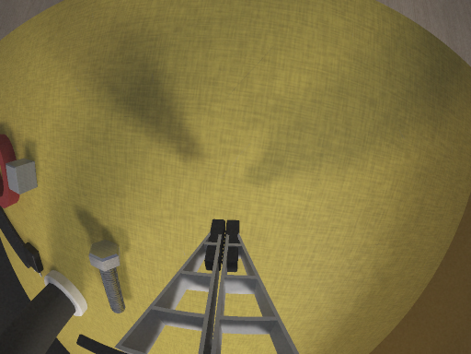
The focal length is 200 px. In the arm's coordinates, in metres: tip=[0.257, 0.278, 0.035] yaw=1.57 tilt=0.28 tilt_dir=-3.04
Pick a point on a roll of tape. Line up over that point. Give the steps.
Roll of tape: at (8, 157)
Where the gripper would land: (231, 205)
Gap right in the image ≈ -0.311 m
Gap up in the image ≈ 0.041 m
Image right, in the arm's axes = (cos(yaw), sin(yaw)) = (cos(1.57), sin(1.57)) = (0.001, 1.000)
Image up, in the arm's axes = (-sin(yaw), cos(yaw)) = (-1.000, 0.001)
Move = gap right × image right + gap up × image up = -0.311 × (0.001, 1.000) + 0.041 × (-1.000, 0.001) = (-0.041, -0.311) m
Target = tip + move = (0.257, 0.278) + (-0.041, -0.311) = (0.216, -0.033) m
Distance to move = √((-0.041)² + (-0.311)²) = 0.314 m
Already lined up (within 0.02 m)? 0.314 ≥ 0.02, so no
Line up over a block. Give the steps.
Block: at (21, 175)
Where the gripper would land: (231, 205)
Gap right in the image ≈ -0.245 m
Gap up in the image ≈ 0.020 m
Image right, in the arm's axes = (cos(yaw), sin(yaw)) = (cos(1.57), sin(1.57)) = (0.001, 1.000)
Image up, in the arm's axes = (-sin(yaw), cos(yaw)) = (-1.000, 0.001)
Move = gap right × image right + gap up × image up = -0.245 × (0.001, 1.000) + 0.020 × (-1.000, 0.001) = (-0.020, -0.245) m
Target = tip + move = (0.257, 0.278) + (-0.020, -0.245) = (0.237, 0.033) m
Distance to move = √((-0.020)² + (-0.245)²) = 0.246 m
Already lined up (within 0.02 m)? 0.246 ≥ 0.02, so no
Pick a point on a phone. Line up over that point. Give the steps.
Phone: at (14, 235)
Where the gripper would land: (231, 205)
Gap right in the image ≈ -0.399 m
Gap up in the image ≈ -0.103 m
Image right, in the arm's axes = (cos(yaw), sin(yaw)) = (cos(1.57), sin(1.57)) = (0.001, 1.000)
Image up, in the arm's axes = (-sin(yaw), cos(yaw)) = (-1.000, 0.001)
Move = gap right × image right + gap up × image up = -0.399 × (0.001, 1.000) + (-0.103) × (-1.000, 0.001) = (0.103, -0.399) m
Target = tip + move = (0.257, 0.278) + (0.103, -0.399) = (0.360, -0.121) m
Distance to move = √(0.103² + (-0.399)²) = 0.412 m
Already lined up (within 0.02 m)? 0.412 ≥ 0.02, so no
